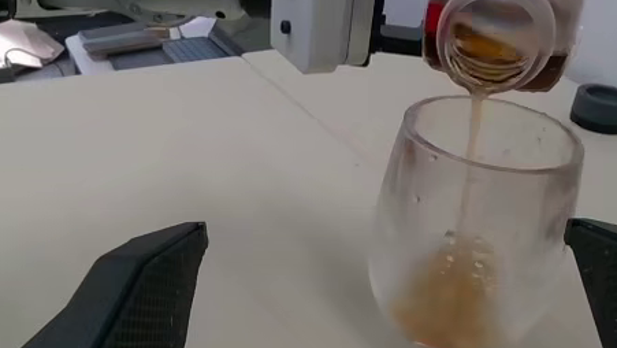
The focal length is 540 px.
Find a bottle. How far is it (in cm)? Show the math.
Location: (500, 23)
Edges: (425, 23), (577, 31)
Span in pixels = √((577 − 425)² + (31 − 23)²) = 152 px
True span ≈ 5.1 cm
Depth = focal length × true span ÷ span in pixels = 540 × 5.1 ÷ 152 = 18.1 cm
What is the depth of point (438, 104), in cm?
20.6
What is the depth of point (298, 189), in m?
0.450
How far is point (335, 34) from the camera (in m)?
0.201
